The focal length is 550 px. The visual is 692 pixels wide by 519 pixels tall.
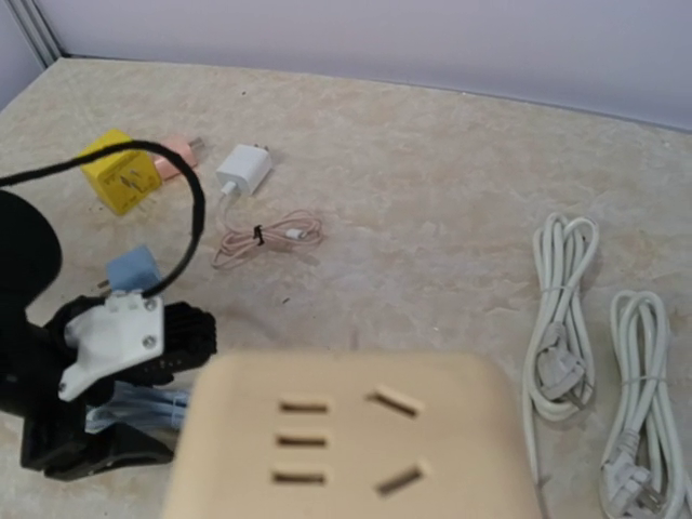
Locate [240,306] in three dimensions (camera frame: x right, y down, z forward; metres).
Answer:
(-0.085, 0.040, 0.465)

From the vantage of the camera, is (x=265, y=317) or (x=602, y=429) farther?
(x=265, y=317)

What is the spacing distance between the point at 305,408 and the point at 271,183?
0.482 meters

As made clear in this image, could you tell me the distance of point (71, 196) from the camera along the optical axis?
600mm

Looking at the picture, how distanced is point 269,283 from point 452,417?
1.312 feet

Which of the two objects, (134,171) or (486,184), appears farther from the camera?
(134,171)

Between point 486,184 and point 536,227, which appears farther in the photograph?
point 486,184

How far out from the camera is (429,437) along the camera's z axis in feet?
0.260

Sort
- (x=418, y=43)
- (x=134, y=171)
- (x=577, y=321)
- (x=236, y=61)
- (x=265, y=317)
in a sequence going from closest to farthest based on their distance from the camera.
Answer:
(x=577, y=321) → (x=265, y=317) → (x=134, y=171) → (x=418, y=43) → (x=236, y=61)

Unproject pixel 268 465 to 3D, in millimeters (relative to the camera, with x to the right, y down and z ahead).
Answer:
(-10, 30, 76)

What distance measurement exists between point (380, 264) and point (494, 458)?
0.393 metres

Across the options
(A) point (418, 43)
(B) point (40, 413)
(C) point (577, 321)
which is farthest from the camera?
(A) point (418, 43)

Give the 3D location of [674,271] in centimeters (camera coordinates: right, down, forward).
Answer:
(27.6, 1.0, 41.4)

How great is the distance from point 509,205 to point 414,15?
246 millimetres

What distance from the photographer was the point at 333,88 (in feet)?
2.101

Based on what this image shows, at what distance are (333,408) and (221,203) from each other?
48.4 cm

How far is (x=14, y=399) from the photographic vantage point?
0.920ft

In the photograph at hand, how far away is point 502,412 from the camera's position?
0.275 ft

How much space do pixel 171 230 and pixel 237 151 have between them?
0.104m

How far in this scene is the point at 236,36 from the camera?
0.695 m

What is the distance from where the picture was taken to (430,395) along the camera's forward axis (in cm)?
8.6

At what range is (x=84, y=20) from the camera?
77.9 cm

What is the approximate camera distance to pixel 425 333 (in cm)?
42.0
